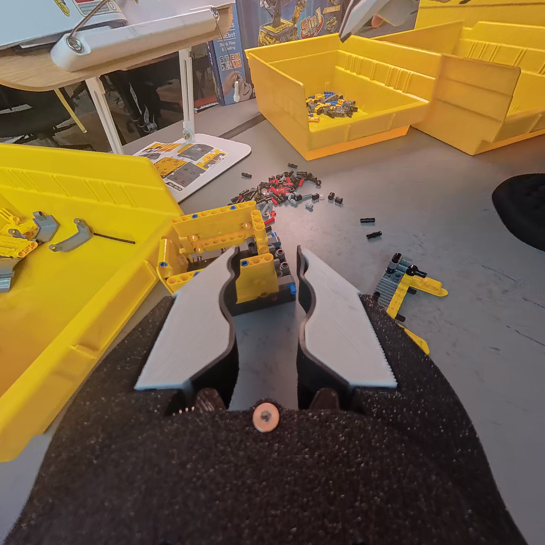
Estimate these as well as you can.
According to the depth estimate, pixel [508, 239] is 24 cm from the camera.
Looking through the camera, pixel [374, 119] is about 33 cm away.
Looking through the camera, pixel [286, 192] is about 32 cm away.
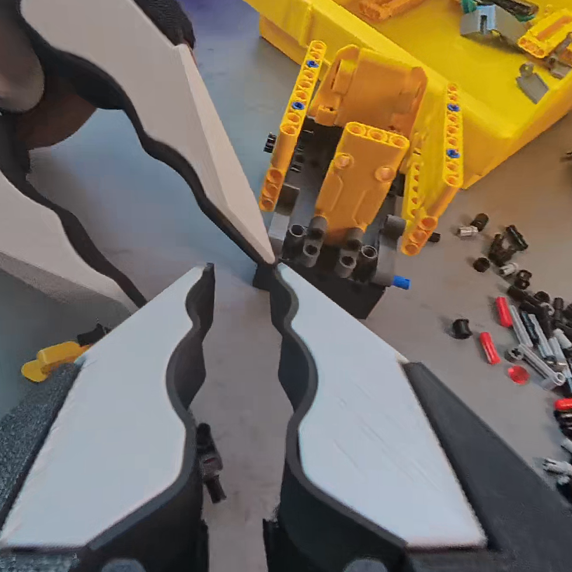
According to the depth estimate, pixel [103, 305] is 13 cm from the camera.
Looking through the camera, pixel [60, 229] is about 12 cm away.
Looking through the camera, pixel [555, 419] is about 22 cm away.
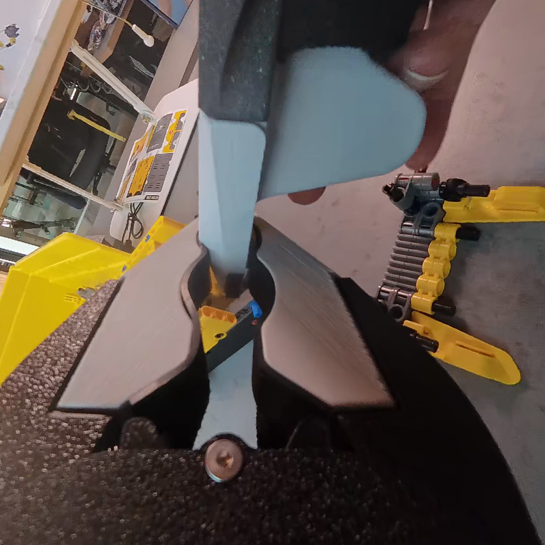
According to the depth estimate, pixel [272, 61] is 7 cm from the camera.
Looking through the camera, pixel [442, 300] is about 15 cm away.
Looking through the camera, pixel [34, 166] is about 31 cm away.
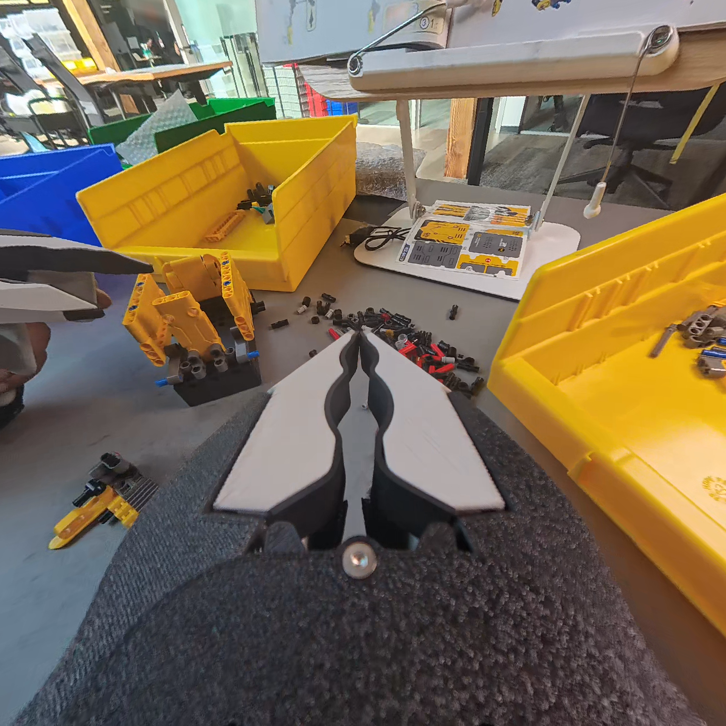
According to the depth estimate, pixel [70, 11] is 351 cm from the camera.
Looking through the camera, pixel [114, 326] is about 32 cm away.
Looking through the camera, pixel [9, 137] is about 389 cm away.
